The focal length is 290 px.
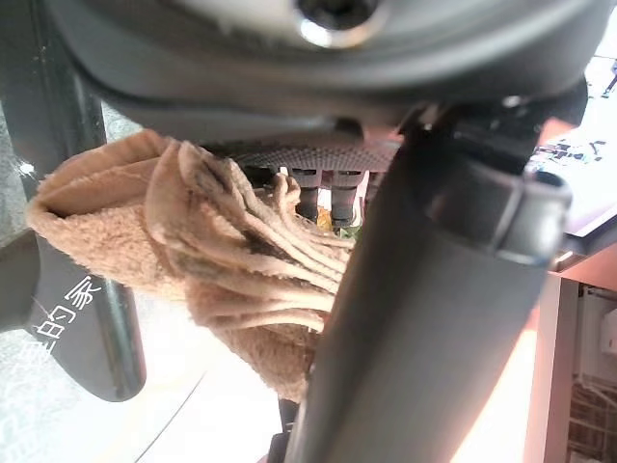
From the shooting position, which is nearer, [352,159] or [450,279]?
[450,279]

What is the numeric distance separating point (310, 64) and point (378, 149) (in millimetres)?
29

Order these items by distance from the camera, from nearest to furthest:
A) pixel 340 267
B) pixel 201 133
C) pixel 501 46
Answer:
pixel 501 46 → pixel 201 133 → pixel 340 267

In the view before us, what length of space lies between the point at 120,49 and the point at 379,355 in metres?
0.077

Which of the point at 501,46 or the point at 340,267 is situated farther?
the point at 340,267

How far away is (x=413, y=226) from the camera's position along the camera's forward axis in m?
0.060

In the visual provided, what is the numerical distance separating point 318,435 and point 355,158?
0.254 feet

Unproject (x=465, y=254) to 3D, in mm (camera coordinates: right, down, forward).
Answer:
(28, 2, 56)

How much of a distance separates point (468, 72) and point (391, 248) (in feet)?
0.112

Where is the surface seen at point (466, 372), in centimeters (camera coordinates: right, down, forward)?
(3.2, 2.8, 6.4)

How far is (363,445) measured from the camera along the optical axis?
0.247 ft

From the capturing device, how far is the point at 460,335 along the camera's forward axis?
0.201 ft

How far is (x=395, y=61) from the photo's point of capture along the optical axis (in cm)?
4.7

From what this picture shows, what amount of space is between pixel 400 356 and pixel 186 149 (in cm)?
8.4

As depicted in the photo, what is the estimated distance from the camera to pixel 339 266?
0.344ft

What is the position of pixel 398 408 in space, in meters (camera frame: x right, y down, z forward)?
(0.018, 0.039, 0.070)

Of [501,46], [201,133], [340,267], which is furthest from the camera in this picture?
[340,267]

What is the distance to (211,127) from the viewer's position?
0.063 metres

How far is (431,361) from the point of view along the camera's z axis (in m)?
0.064

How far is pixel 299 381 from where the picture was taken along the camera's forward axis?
0.334 ft

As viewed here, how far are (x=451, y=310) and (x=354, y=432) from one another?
0.042 meters

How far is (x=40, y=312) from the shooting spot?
0.795ft

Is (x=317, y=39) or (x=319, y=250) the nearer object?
(x=317, y=39)
